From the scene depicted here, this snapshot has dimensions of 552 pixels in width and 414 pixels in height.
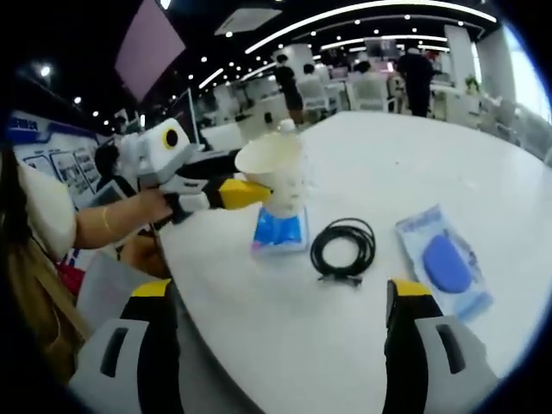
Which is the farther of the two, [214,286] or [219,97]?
[219,97]

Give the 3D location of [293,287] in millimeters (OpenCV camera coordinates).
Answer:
(21, 128, 258)

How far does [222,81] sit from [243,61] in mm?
850

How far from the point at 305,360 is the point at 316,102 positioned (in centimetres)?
307.4

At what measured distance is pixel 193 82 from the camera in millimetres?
3967

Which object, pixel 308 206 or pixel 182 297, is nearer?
pixel 182 297

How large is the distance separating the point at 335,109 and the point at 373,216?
316.2 centimetres

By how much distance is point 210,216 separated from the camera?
494 millimetres

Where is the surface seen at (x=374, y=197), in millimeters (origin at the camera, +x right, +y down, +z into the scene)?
(201, -12, 352)

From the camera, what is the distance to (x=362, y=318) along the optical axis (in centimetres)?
18.5

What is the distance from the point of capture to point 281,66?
2.79 meters

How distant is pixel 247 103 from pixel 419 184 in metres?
5.32

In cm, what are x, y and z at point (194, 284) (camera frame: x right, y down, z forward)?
(-17.0, 16.1, 31.1)

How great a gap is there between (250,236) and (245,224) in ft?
0.15

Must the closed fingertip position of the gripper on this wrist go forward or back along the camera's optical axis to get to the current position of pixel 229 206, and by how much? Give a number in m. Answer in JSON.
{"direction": "forward", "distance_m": 0.049}

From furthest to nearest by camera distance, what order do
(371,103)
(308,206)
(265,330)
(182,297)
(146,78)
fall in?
(371,103), (146,78), (308,206), (182,297), (265,330)

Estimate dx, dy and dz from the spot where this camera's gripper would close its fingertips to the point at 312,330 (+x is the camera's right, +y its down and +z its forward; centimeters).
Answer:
(3.2, 11.1, 6.7)

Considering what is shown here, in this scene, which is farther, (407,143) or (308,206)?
(407,143)

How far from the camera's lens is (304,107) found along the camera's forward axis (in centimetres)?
273.0

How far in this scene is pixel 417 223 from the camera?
248 mm

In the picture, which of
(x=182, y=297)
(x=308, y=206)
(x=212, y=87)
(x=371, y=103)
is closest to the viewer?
(x=182, y=297)

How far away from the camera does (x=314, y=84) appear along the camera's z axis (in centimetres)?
239.6

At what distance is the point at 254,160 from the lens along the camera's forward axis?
7.39 inches

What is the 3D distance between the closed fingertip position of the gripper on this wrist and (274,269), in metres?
0.18

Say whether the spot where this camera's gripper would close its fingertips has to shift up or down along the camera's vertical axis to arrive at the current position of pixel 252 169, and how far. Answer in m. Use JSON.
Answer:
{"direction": "up", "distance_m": 0.089}

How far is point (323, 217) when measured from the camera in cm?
35.8

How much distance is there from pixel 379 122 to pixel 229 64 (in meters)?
5.17
